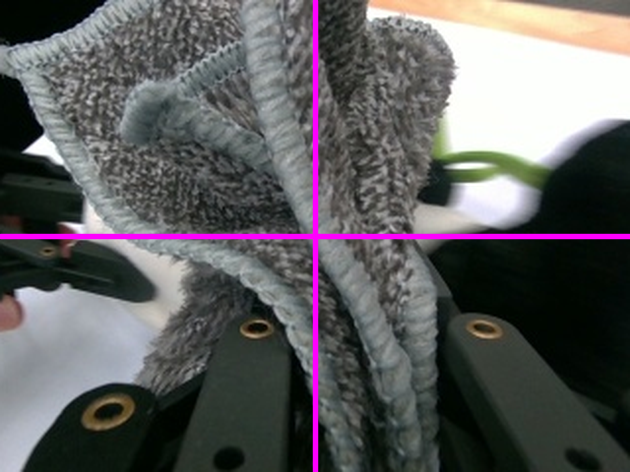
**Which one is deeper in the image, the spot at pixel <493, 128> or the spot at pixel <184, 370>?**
The spot at pixel <493, 128>.

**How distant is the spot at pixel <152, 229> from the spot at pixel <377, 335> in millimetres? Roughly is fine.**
About 50 mm.

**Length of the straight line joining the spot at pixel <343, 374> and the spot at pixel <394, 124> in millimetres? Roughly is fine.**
About 51 mm.

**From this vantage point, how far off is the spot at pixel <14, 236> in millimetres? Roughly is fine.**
About 178 mm.

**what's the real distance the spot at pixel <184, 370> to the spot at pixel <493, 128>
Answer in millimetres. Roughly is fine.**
About 266 mm.

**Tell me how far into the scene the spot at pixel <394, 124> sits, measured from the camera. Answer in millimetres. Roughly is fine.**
About 89 mm.

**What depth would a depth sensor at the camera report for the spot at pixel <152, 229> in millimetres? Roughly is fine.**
About 88 mm.

